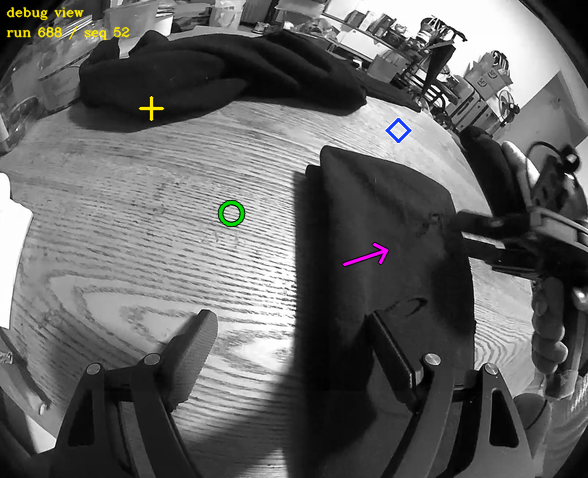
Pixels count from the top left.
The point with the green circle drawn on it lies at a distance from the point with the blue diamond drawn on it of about 29.6 centimeters.
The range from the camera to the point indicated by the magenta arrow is 16.1 centimeters.
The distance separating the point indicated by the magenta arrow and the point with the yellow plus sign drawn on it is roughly 22.6 centimeters.
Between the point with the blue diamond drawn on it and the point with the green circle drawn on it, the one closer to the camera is the point with the green circle drawn on it.
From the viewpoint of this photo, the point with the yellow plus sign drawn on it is 13.3 centimeters away.
